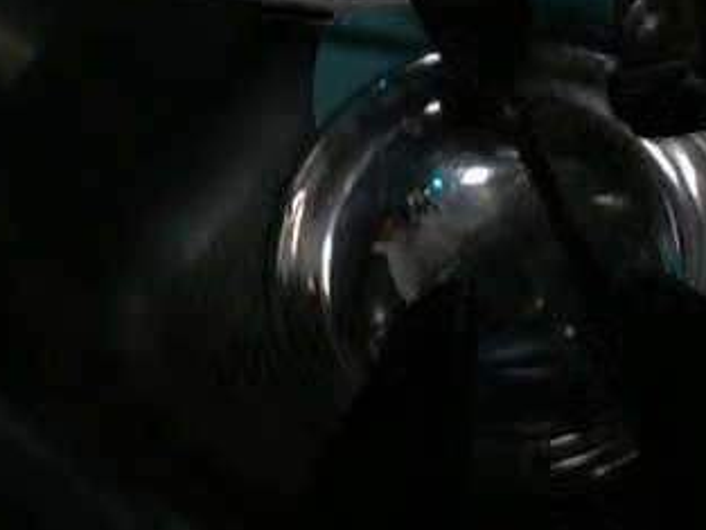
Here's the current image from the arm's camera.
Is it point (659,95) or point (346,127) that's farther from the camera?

Point (346,127).

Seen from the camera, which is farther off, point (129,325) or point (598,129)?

Point (129,325).

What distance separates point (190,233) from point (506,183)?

5.5 in.

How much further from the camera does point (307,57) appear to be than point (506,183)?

4.0 in.

